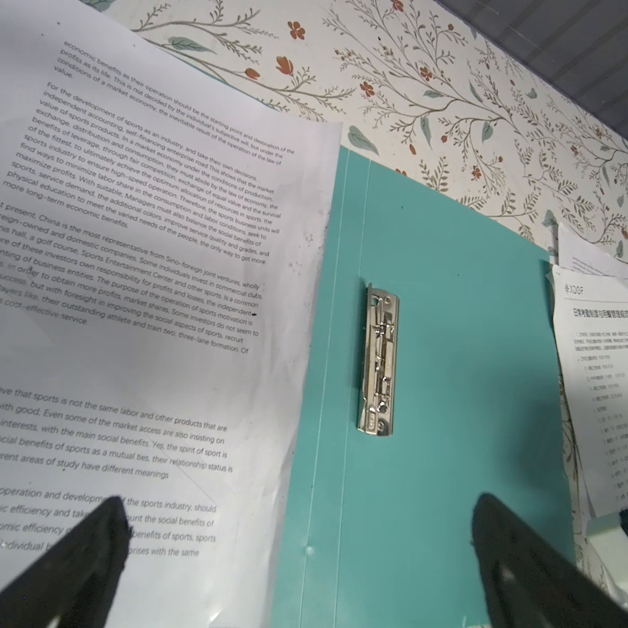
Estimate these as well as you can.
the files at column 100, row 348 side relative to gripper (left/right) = Left
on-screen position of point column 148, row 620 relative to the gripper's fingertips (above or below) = Below
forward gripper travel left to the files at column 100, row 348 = 3.7 inches
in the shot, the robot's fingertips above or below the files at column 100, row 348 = Below
